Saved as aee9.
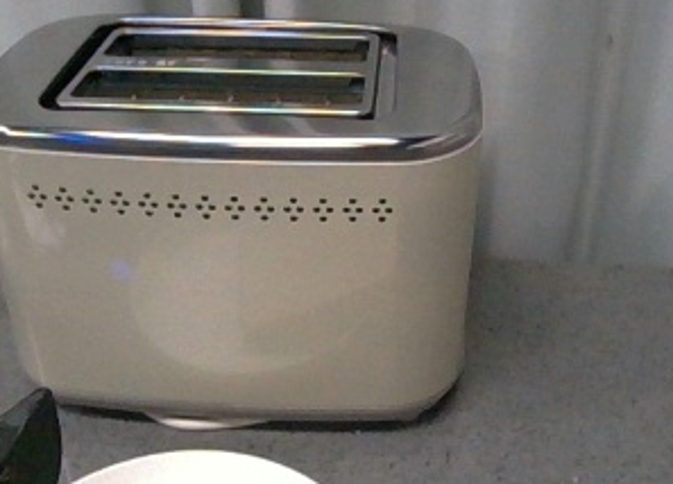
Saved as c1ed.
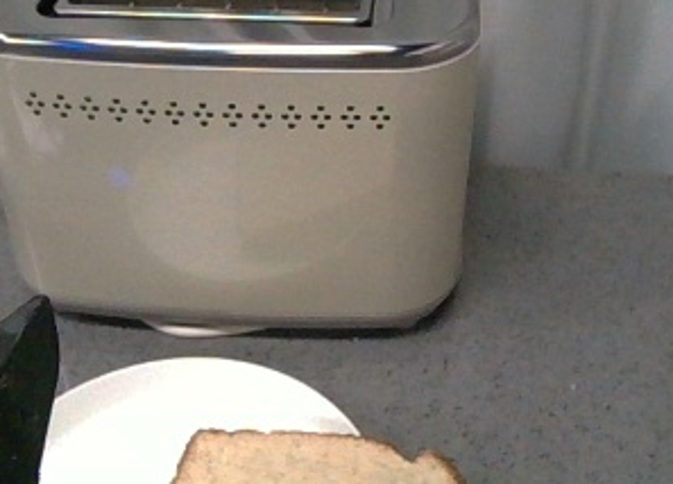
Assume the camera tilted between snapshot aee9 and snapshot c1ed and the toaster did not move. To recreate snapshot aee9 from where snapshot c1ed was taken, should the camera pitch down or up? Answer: up
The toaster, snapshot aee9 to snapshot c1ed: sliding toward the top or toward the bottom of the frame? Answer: toward the top
